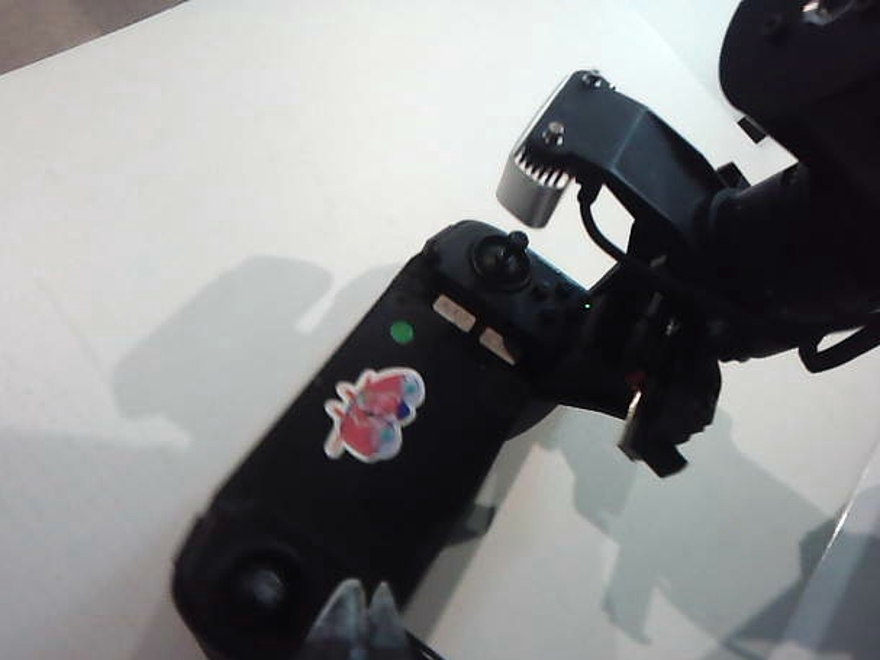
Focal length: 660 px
gripper to the knob: go left or go right?
Options: left | right
Answer: left
What distance lies between the red sticker and the tips of the gripper?
Options: 17.1 centimeters | 9.8 centimeters
Answer: 17.1 centimeters
How far does the arm still need to advance before the fingertips are even with the knob?
Options: 8.6 centimeters | 17.9 centimeters | 4.1 centimeters | 37.4 centimeters
Answer: 8.6 centimeters
